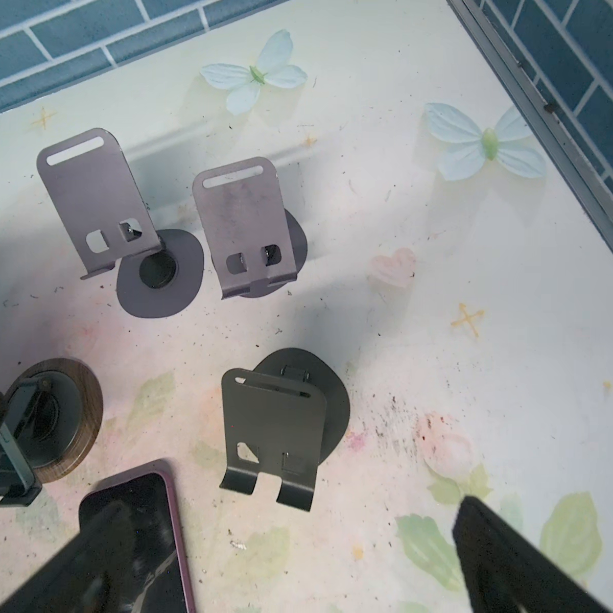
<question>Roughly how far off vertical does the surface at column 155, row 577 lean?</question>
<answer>88°</answer>
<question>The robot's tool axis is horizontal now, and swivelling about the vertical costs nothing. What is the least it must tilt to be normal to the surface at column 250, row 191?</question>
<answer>47°</answer>
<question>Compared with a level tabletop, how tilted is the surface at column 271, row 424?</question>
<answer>50°</answer>
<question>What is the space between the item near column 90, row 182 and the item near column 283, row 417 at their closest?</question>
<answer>8.7 centimeters</answer>
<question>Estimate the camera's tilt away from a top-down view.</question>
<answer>21°</answer>
